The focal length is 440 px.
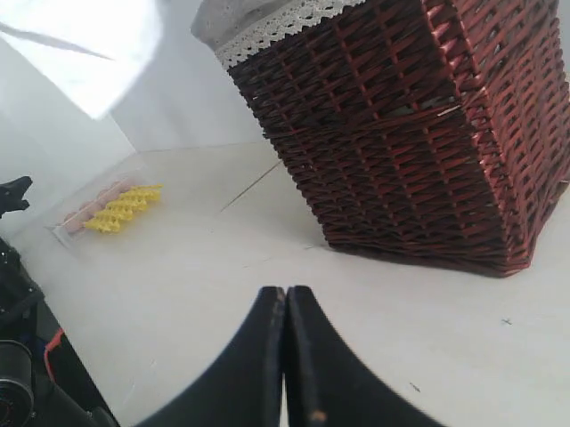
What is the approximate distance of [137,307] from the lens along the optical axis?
791 millimetres

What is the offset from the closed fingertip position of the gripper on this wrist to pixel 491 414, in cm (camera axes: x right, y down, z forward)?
(16.5, 14.1, 23.1)

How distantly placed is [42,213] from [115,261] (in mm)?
1263

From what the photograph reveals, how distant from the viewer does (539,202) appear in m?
0.461

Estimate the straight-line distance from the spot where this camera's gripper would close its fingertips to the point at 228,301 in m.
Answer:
0.566

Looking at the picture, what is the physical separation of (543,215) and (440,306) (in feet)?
0.486

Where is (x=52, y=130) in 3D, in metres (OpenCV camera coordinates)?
(-1.064, -0.303, 2.037)

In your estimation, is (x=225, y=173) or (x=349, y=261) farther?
(x=225, y=173)

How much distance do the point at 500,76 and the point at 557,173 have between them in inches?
6.57

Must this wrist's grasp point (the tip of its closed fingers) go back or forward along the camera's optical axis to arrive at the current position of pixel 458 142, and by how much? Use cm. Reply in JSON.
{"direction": "forward", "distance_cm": 28.9}

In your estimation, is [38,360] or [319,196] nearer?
[319,196]

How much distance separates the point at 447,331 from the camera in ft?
1.427

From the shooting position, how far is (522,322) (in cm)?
40.5

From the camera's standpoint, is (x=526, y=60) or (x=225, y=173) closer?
(x=526, y=60)

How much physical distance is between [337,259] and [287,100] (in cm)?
25.0

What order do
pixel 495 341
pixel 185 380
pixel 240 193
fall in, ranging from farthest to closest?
pixel 240 193
pixel 185 380
pixel 495 341

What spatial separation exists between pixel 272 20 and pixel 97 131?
76.08 inches

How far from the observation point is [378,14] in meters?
0.377

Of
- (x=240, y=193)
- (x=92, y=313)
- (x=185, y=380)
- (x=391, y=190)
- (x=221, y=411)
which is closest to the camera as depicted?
(x=221, y=411)

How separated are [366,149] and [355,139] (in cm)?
1.5

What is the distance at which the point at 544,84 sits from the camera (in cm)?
45.2

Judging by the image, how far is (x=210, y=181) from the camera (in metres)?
1.211

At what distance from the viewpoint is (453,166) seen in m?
0.424

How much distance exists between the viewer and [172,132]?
1.702m

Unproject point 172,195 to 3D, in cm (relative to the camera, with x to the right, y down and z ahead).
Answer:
(-31.9, -0.3, 126.1)

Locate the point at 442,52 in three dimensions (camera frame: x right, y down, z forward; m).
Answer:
(0.132, -0.120, 0.368)

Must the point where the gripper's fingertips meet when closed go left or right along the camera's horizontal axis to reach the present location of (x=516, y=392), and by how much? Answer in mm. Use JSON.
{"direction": "right", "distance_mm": 187}
